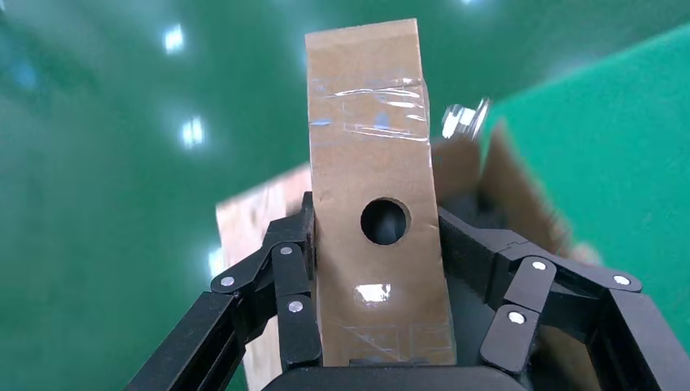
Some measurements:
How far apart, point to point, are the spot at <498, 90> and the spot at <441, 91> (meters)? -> around 0.085 m
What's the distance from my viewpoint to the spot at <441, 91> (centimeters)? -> around 56.2 cm
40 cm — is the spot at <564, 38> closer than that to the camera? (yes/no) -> no
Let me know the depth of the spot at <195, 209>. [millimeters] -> around 639 mm
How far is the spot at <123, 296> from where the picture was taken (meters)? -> around 0.646 m
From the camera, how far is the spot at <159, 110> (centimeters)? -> around 70.2 cm
